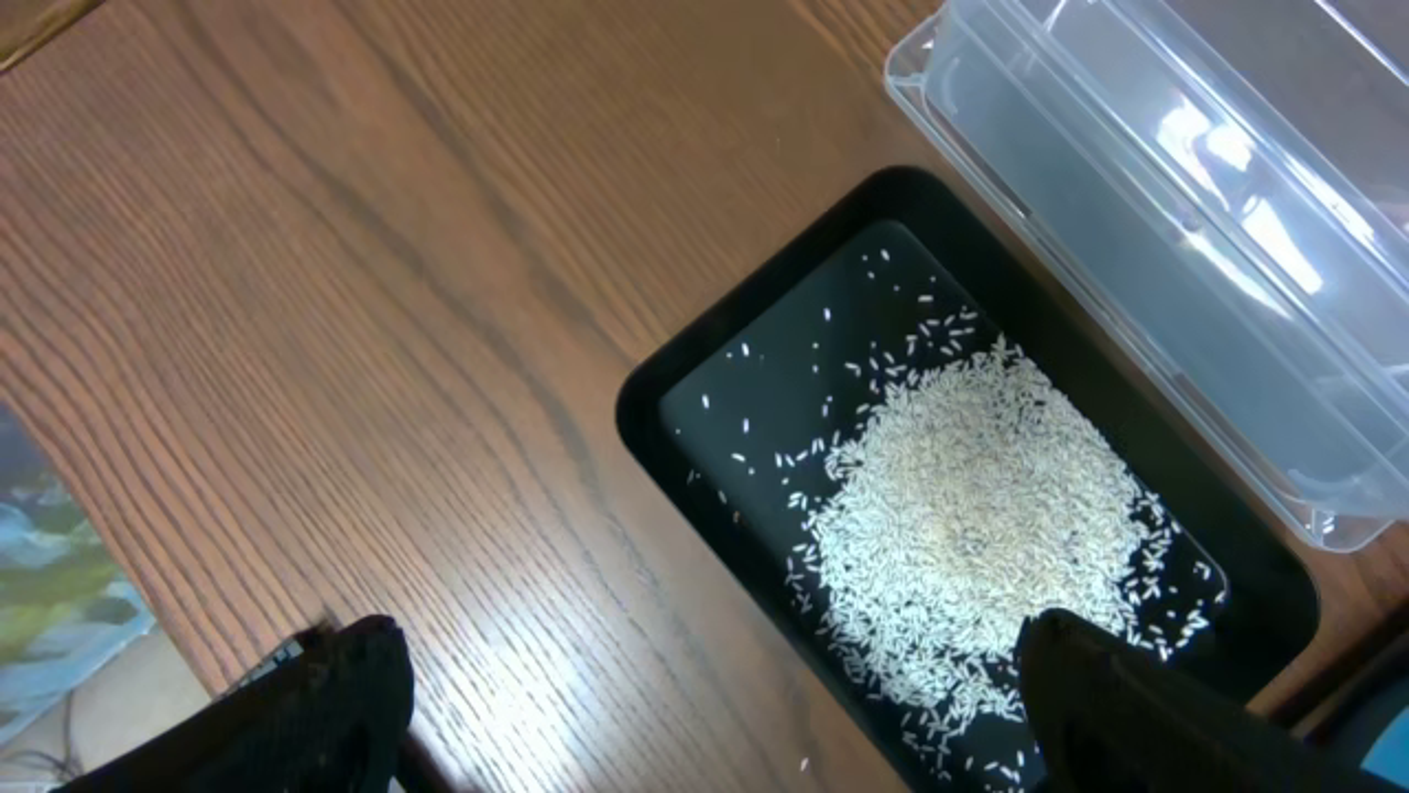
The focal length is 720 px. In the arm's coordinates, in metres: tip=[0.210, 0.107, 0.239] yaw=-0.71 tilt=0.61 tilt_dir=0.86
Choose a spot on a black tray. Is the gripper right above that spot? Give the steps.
Black tray: at (828, 300)
Going straight down, the gripper lands at: (706, 549)
Gap right in the image ≈ 0.059 m
Gap up in the image ≈ 0.121 m
Image right, in the arm's axes = (cos(yaw), sin(yaw)) = (cos(-0.71), sin(-0.71)) = (0.758, -0.652)
Image up, in the arm's axes = (-sin(yaw), cos(yaw)) = (0.652, 0.758)
Move = gap right × image right + gap up × image up = 0.059 × (0.758, -0.652) + 0.121 × (0.652, 0.758) = (0.124, 0.053) m
Goal = tip + move = (0.210, 0.107) + (0.124, 0.053) = (0.334, 0.160) m
Length of the move = √(0.124² + 0.053²) = 0.135 m
Lined up (within 0.02 m)? 0.135 ≥ 0.02, so no
